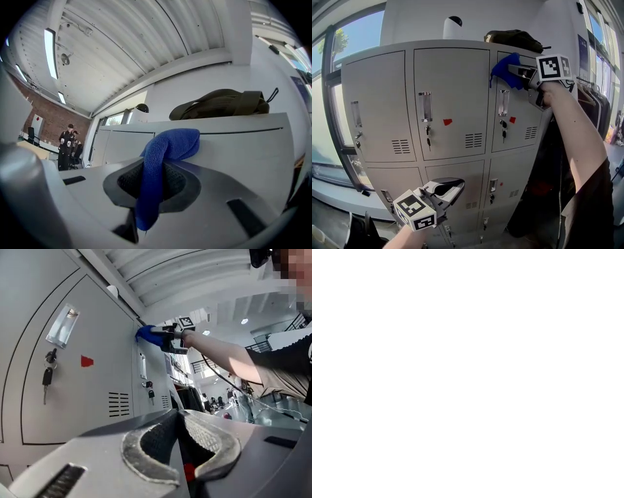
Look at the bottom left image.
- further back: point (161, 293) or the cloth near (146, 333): point (161, 293)
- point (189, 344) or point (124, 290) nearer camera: point (189, 344)
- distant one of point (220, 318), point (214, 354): point (220, 318)
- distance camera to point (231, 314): 360 centimeters
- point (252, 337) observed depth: 392 centimeters
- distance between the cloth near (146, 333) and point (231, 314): 582 centimeters
